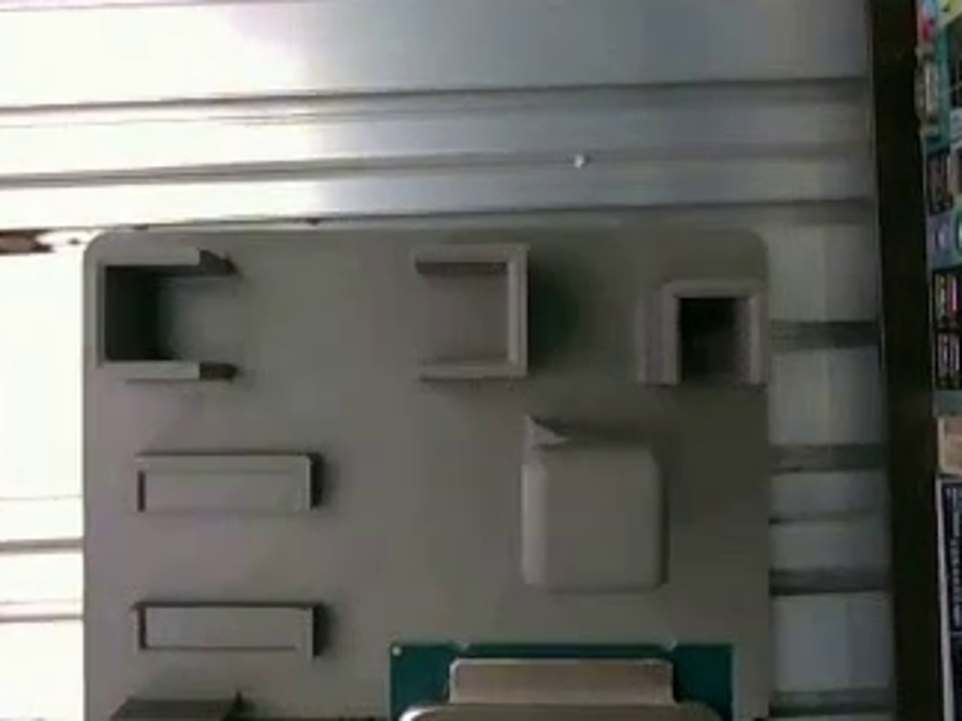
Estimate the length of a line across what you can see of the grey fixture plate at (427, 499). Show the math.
True span ≈ 21.8 cm
Opposite edges: (84, 557), (766, 553)
Span in pixels = sqrt((766 - 84)^2 + (557 - 553)^2) = 682 px
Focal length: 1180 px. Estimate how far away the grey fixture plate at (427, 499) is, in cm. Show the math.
Depth = focal length * true span / span in pixels = 1180 * 21.8 / 682 = 37.7 cm
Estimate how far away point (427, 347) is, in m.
0.375
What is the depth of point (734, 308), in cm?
35.0
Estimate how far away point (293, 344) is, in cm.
37.7
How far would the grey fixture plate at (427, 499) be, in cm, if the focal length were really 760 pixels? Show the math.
Depth = focal length * true span / span in pixels = 760 * 21.8 / 682 = 24.3 cm
